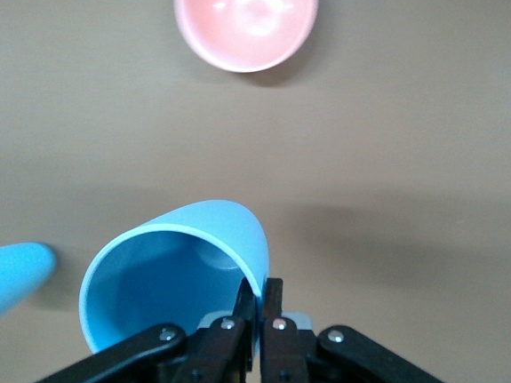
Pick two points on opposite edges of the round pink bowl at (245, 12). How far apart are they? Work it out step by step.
Actual size ≈ 13.7 cm
Opposite edges: (176, 16), (315, 16)
Apparent size = 315 - 176 = 139 px
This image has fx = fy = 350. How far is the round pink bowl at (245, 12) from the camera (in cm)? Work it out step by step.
Depth = focal length · actual size / apparent size = 350 · 13.7 / 139 = 34.5 cm
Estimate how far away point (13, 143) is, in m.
0.428
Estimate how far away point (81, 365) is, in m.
0.096
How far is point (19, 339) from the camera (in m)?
0.469
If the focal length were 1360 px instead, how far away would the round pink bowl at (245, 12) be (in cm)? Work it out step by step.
Depth = focal length · actual size / apparent size = 1360 · 13.7 / 139 = 134.0 cm
